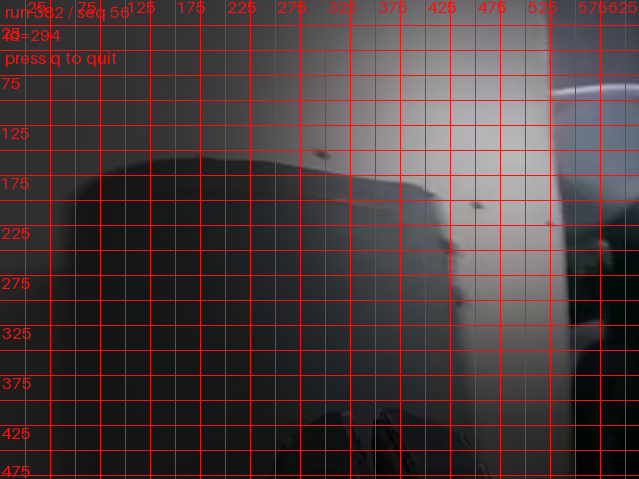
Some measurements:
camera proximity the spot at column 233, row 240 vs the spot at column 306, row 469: spot at column 306, row 469
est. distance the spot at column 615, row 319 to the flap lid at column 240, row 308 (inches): 12
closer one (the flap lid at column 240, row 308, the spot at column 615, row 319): flap lid at column 240, row 308
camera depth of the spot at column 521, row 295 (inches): 7
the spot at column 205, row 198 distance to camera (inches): 5
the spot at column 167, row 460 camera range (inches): 4
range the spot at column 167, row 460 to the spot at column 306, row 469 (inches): 1
